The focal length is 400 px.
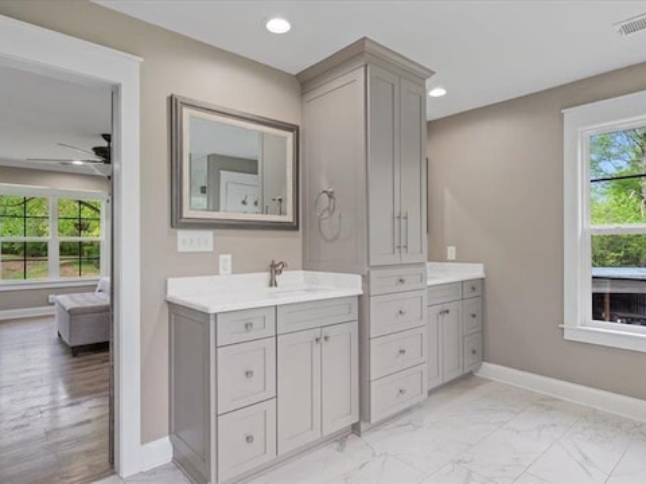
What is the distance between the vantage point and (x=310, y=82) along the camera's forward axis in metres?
2.77

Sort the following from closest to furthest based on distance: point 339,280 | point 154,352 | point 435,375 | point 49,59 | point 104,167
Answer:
point 49,59 → point 154,352 → point 339,280 → point 435,375 → point 104,167

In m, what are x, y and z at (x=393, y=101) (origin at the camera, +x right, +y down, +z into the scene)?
(0.46, -0.92, 2.61)

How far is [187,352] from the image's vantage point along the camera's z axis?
6.69 ft

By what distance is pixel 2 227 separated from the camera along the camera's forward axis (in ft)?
20.6

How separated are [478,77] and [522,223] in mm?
1239

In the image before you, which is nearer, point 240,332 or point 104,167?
point 240,332

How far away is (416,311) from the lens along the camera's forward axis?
278 centimetres

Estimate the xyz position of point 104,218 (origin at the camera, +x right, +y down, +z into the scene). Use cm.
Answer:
(-402, -43, 725)

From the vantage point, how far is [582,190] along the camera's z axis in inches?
120

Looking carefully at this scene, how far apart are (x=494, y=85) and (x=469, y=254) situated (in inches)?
57.1

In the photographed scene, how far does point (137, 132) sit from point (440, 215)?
2778 millimetres

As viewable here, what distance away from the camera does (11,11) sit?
175cm

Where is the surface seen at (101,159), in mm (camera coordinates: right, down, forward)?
(-2994, -1117, 5330)

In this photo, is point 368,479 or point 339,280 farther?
point 339,280

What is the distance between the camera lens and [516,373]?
11.0 ft

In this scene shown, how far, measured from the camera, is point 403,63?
8.62 ft

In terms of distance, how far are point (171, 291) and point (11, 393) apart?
2.13 meters

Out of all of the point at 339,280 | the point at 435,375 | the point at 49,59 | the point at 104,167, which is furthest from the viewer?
the point at 104,167

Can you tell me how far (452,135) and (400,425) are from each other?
2594mm

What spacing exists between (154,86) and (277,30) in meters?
0.75

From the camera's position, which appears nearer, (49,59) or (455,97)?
(49,59)

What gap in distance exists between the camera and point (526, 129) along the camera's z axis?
329cm
